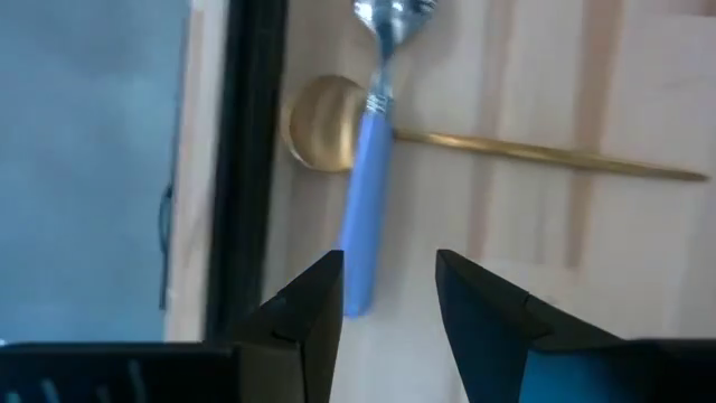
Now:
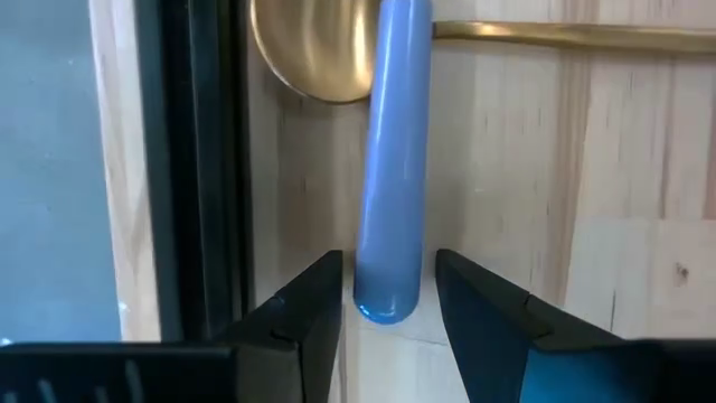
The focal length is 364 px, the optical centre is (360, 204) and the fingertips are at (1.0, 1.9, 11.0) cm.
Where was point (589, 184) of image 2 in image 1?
[492, 236]
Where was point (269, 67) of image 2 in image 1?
[289, 149]
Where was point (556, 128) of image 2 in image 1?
[471, 199]
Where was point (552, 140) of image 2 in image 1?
[468, 206]
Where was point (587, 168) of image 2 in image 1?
[491, 226]
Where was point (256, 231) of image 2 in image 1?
[271, 248]
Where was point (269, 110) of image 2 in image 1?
[287, 173]
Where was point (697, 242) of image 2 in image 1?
[562, 282]
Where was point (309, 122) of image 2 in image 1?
[311, 182]
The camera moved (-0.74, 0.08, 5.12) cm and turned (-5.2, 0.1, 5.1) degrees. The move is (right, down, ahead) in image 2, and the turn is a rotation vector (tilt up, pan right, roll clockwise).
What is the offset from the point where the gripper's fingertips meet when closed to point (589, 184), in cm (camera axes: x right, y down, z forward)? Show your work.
Match in image 1: (492, 236)
Lens distortion: small
Corrected for the turn = (492, 236) rotated by (5.2, -0.1, -5.1) degrees = (492, 191)
Disparity in x = 492 − 589 = -97 px
Pixels from centre = 492 − 360 = 132 px
Depth = (focal length × move right − pixels from centre × move ahead) ÷ disparity = (364 × (-0.74) − 132 × 5.12) ÷ (-97) = (-269.36 − 675.84) ÷ (-97) = -945.2 ÷ (-97) = 9.7 cm
Right of the camera = (x − centre x) × depth ÷ focal length = (589 − 360) × 9.7 ÷ 364 = 6.1 cm
Down from the camera = (y − centre y) × depth ÷ focal length = (184 − 204) × 9.7 ÷ 364 = -0.5 cm
From the fingertips = (right, down, depth) − fingertips = (6.1, -0.5, 9.7) − (1.0, 1.9, 11.0) = (5.1, -2.4, -1.3) cm
Between the fingers? no
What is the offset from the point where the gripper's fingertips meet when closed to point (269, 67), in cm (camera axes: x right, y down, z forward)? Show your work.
Match in image 1: (289, 149)
Lens distortion: small
Corrected for the turn = (289, 149) rotated by (5.2, -0.1, -5.1) degrees = (281, 121)
Disparity in y = 121 − 67 = 54 px
Pixels from centre = 121 − 204 = -83 px
Depth = (focal length × move down − pixels from centre × move ahead) ÷ disparity = (364 × 0.08 − (-83) × 5.12) ÷ 54 = (29.12 − (-424.96)) ÷ 54 = 454.08 ÷ 54 = 8.4 cm
Right of the camera = (x − centre x) × depth ÷ focal length = (269 − 360) × 8.4 ÷ 364 = -2.1 cm
Down from the camera = (y − centre y) × depth ÷ focal length = (67 − 204) × 8.4 ÷ 364 = -3.2 cm
From the fingertips = (right, down, depth) − fingertips = (-2.1, -3.2, 8.4) − (1.0, 1.9, 11.0) = (-3.1, -5.1, -2.6) cm
Between the fingers? no
